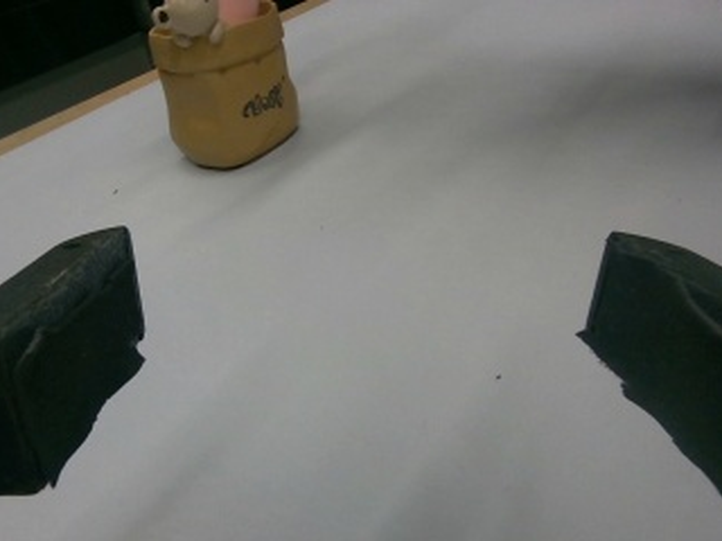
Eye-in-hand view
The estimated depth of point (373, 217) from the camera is 24.7 cm.
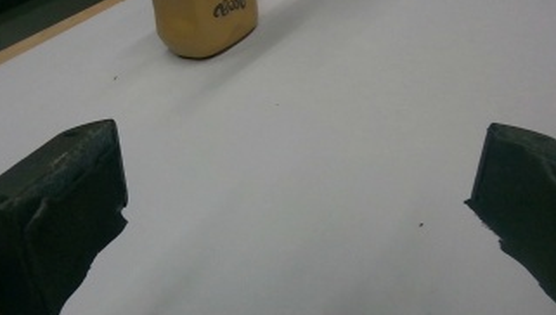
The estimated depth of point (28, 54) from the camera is 36.4 cm.
